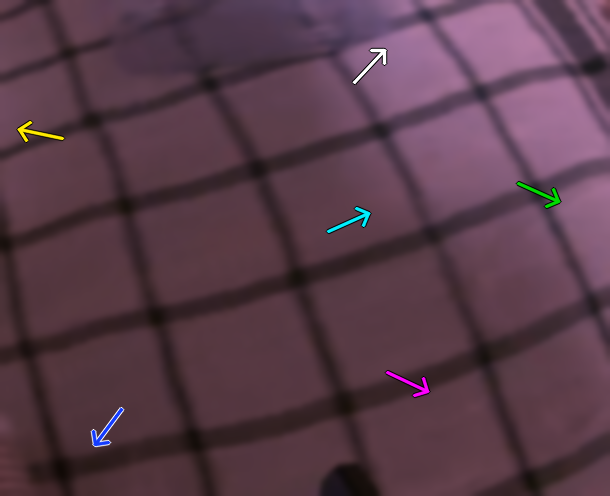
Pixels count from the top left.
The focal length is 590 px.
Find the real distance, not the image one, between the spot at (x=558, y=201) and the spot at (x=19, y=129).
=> approx. 25.7 cm
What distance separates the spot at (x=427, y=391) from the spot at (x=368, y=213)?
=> approx. 7.5 cm
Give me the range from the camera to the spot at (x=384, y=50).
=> approx. 27.7 cm
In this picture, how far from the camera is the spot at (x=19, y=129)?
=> approx. 26.2 cm
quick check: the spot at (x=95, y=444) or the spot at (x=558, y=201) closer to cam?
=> the spot at (x=95, y=444)
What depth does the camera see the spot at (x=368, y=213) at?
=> approx. 24.4 cm
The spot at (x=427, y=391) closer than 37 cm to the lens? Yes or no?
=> yes
